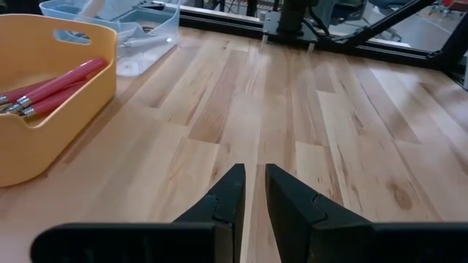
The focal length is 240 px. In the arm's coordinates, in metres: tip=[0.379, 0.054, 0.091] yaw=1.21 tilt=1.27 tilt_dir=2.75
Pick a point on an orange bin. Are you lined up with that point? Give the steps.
Orange bin: at (38, 58)
Spot straight below the gripper: below the image
Error right in the image ~ -0.266 m
Error up in the image ~ 0.230 m
Image right, in the arm's axes = (cos(yaw), sin(yaw)) = (cos(1.21), sin(1.21)) = (0.353, 0.936)
Image up, in the arm's axes = (-sin(yaw), cos(yaw)) = (-0.936, 0.353)
Move = error right * image right + error up * image up = -0.266 * (0.353, 0.936) + 0.230 * (-0.936, 0.353) = (-0.309, -0.168) m
New position = tip + move = (0.379, 0.054) + (-0.309, -0.168) = (0.070, -0.114) m
Length of the move = sqrt((-0.309)**2 + (-0.168)**2) = 0.352 m
Lined up (within 0.02 m)? 0.352 >= 0.02, so no
